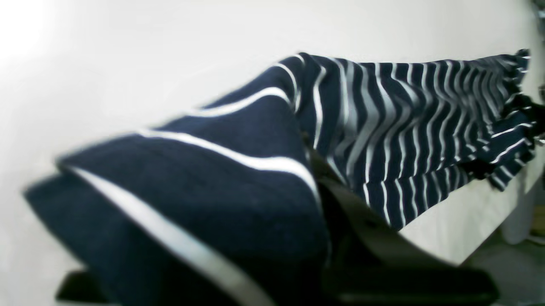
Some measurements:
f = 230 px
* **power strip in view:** no
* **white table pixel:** (128, 51)
